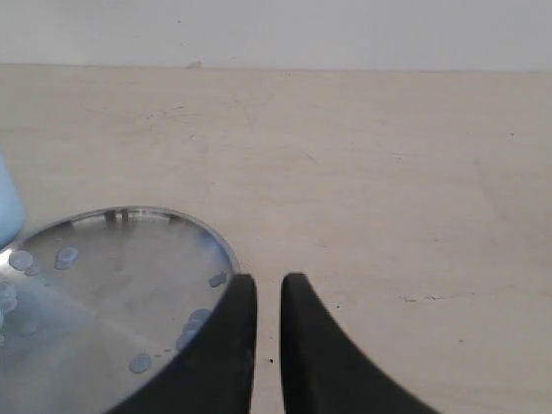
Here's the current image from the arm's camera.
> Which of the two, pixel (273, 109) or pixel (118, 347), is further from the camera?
pixel (273, 109)
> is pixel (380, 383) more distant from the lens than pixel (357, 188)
no
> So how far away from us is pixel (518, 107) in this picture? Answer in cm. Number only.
56.9
